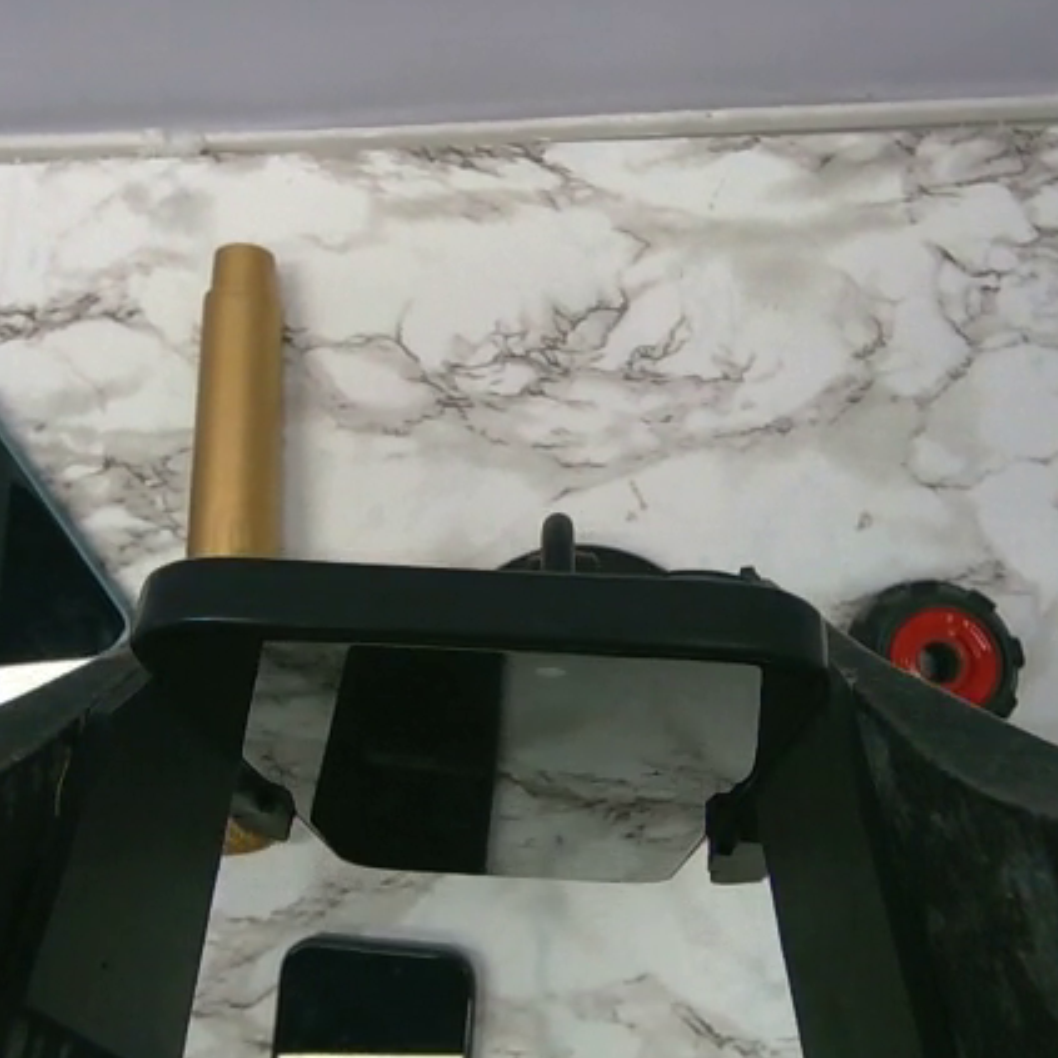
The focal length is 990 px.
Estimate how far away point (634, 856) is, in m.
0.177
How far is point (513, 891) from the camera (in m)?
0.358
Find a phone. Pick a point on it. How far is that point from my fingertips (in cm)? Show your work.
Where the fingertips would meet: at (496, 603), depth ≈ 14.9 cm
Phone: at (366, 1004), depth ≈ 34.6 cm
Ahead = object depth − fingertip depth = 34.6 − 14.9 = 19.7 cm
Right of the fingertips ≈ -5.5 cm
Down from the fingertips ≈ 16.9 cm
Straight-line distance = √(ahead² + right² + down²) = √(19.7² + (-5.5)² + 16.9²) = 26.5 cm
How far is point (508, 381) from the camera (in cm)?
40.2
